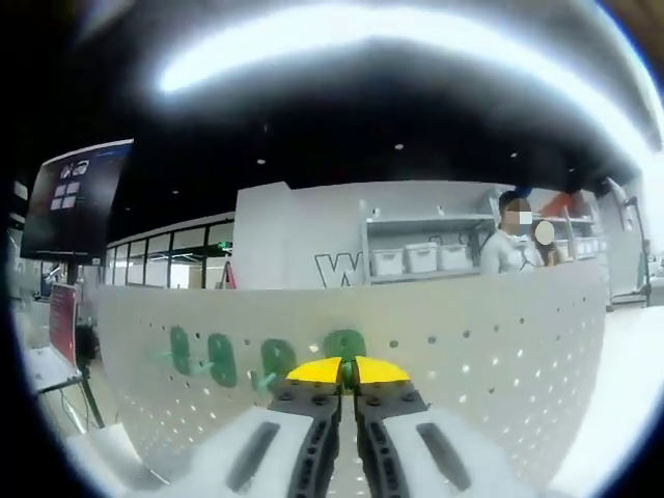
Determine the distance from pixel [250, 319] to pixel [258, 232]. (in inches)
108.0in.

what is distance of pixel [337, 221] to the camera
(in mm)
2737mm.

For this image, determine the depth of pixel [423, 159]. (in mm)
2445mm.

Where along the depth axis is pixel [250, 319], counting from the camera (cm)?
14.0cm.

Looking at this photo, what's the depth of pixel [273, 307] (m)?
0.140m.

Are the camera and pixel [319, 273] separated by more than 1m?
Yes.

